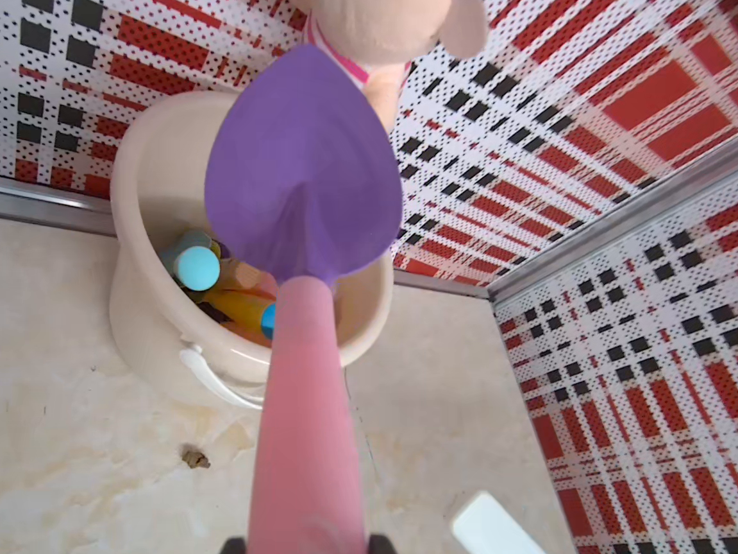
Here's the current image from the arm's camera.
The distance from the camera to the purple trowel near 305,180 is 5.8 in.
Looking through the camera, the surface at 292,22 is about 14.1 in away.
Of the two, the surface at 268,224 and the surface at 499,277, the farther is the surface at 499,277.
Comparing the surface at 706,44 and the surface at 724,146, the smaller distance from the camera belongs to the surface at 706,44.
